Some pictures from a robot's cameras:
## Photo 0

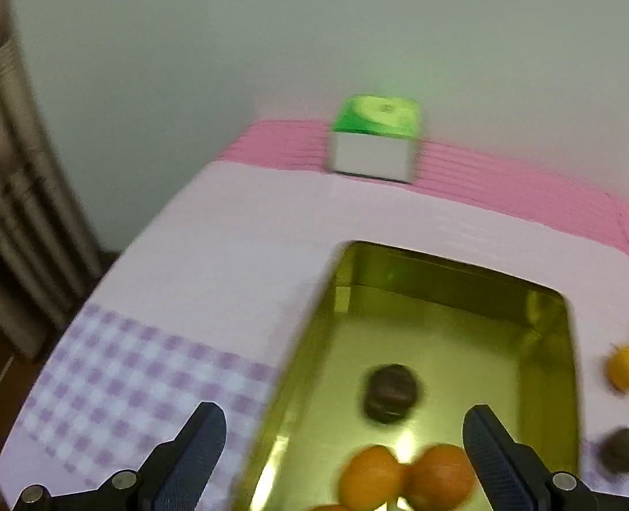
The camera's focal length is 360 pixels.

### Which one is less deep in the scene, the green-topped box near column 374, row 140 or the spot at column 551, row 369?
The spot at column 551, row 369 is in front.

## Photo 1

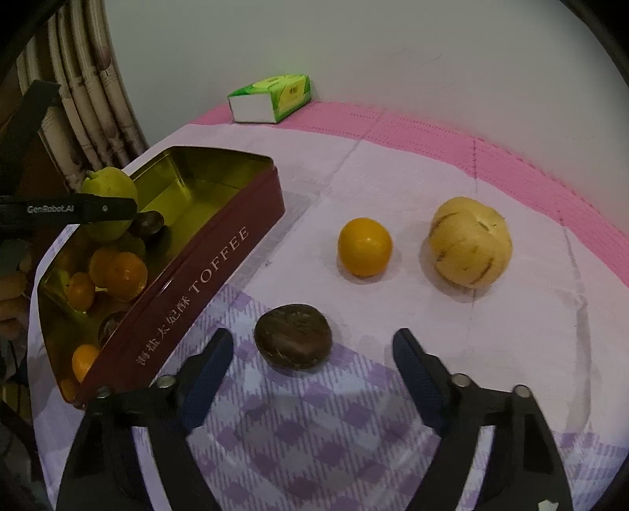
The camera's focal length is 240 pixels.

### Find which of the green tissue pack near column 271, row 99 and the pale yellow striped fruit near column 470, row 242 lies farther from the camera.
The green tissue pack is more distant.

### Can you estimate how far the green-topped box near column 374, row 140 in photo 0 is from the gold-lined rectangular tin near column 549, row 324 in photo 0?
About 10.1 in apart.

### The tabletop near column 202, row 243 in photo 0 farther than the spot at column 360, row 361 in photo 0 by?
About 3.9 in further away.

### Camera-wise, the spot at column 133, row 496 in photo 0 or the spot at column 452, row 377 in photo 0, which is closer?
the spot at column 133, row 496 in photo 0

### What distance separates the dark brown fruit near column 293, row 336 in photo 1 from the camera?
It's 4.5 in away.

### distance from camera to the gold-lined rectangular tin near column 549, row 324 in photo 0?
Looks like 8.8 in.

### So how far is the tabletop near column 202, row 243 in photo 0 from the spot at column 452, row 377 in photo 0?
About 10.0 in, straight-line.

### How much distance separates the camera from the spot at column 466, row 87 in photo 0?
The depth is 16.0 in.

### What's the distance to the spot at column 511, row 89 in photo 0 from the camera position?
Close to 15.0 in.

